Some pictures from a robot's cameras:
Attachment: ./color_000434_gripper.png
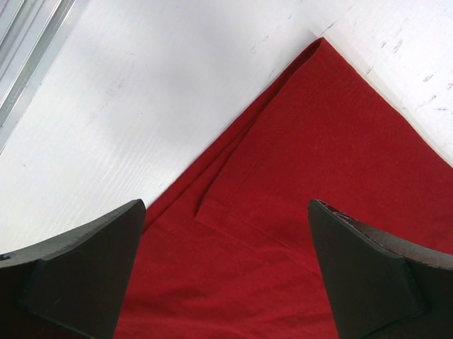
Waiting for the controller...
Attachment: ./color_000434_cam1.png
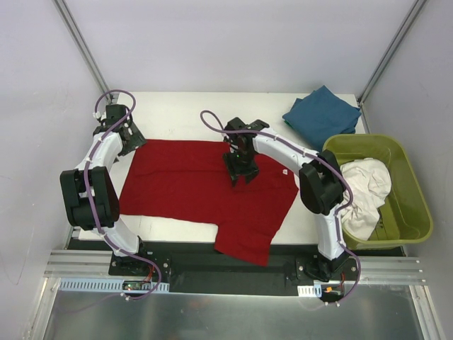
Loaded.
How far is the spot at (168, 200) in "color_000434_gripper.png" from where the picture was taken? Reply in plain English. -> From the lens, the spot at (168, 200) in "color_000434_gripper.png" is about 0.236 m away.
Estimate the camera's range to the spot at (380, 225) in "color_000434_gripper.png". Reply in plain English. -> The spot at (380, 225) in "color_000434_gripper.png" appears at a camera distance of 0.245 m.
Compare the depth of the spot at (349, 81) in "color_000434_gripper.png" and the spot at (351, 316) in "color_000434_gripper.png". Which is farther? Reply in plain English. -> Of the spot at (349, 81) in "color_000434_gripper.png" and the spot at (351, 316) in "color_000434_gripper.png", the more distant from the viewpoint is the spot at (349, 81) in "color_000434_gripper.png".
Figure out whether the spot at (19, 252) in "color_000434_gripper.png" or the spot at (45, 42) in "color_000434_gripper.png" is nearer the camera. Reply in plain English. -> Between the spot at (45, 42) in "color_000434_gripper.png" and the spot at (19, 252) in "color_000434_gripper.png", the one that comes first in depth is the spot at (19, 252) in "color_000434_gripper.png".
